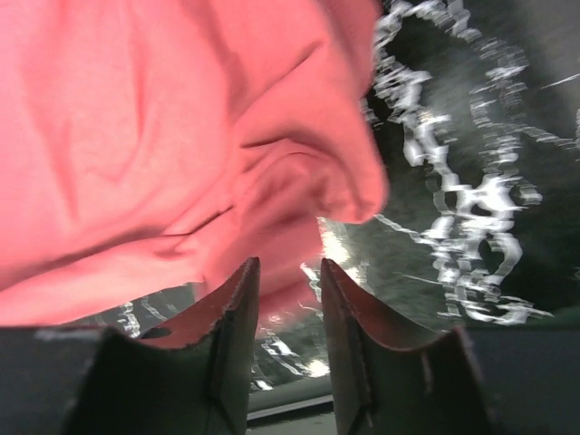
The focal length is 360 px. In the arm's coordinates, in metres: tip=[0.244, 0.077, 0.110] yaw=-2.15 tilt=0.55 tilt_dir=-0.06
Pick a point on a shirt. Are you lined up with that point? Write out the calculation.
Shirt: pixel (299, 172)
Going straight down, the gripper lands at: (327, 204)
Offset right in the image: about -0.017 m
Offset up in the image: about 0.020 m
Image right, in the arm's axes = (cos(yaw), sin(yaw)) = (cos(-2.15), sin(-2.15)) = (-0.547, -0.837)
Image up, in the arm's axes = (-sin(yaw), cos(yaw)) = (0.837, -0.547)
Move = offset right * image right + offset up * image up = -0.017 * (-0.547, -0.837) + 0.020 * (0.837, -0.547) = (0.026, 0.003) m
Goal = tip + move = (0.244, 0.077) + (0.026, 0.003) = (0.270, 0.080) m
Distance to move = sqrt(0.026^2 + 0.003^2) = 0.026 m
Lined up (within 0.02 m)? 0.026 >= 0.02, so no
